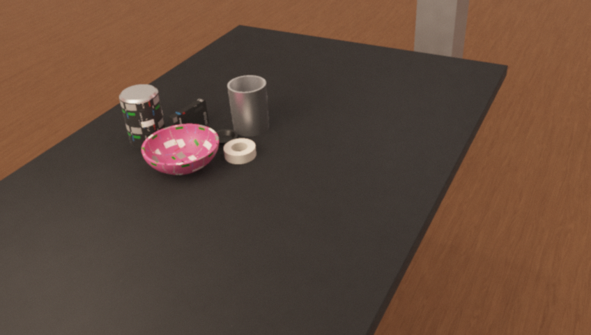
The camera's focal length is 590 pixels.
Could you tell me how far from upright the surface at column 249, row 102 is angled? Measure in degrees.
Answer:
Approx. 1°
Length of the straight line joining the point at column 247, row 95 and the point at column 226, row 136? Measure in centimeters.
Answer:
Approx. 11 cm
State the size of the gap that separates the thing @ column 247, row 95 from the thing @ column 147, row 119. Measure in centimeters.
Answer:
Approx. 13 cm
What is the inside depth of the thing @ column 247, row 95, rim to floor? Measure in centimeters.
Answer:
Approx. 9 cm
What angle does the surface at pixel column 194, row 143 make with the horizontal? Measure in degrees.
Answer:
Approx. 43°
